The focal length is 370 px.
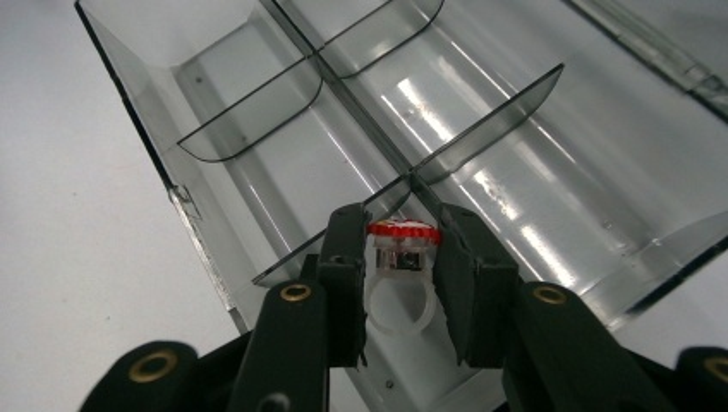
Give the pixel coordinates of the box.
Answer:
[201,246]

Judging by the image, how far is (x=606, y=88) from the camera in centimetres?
13.8

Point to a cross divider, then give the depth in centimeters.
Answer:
[498, 119], 12.2 centimeters

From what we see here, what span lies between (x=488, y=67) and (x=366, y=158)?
0.061 meters

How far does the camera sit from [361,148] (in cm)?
14.7

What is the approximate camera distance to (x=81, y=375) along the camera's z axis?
0.139 metres

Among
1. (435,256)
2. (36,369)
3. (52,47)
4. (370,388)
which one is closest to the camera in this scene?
(435,256)

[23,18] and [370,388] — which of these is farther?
[23,18]

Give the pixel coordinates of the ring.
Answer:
(395, 287)

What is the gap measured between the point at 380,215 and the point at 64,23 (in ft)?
0.684

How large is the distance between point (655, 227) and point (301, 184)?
0.124 m

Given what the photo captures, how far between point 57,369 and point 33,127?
0.385ft

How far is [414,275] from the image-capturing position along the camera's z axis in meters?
0.093

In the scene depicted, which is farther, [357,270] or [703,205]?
[703,205]

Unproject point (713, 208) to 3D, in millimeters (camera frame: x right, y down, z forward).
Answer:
(115, 1, 122)

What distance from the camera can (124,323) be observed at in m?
0.143

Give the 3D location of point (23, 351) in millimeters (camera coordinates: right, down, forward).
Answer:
(-134, 57, 146)

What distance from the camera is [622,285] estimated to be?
0.118m

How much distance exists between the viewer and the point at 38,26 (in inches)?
7.99

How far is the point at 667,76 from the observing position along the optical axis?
9.3cm
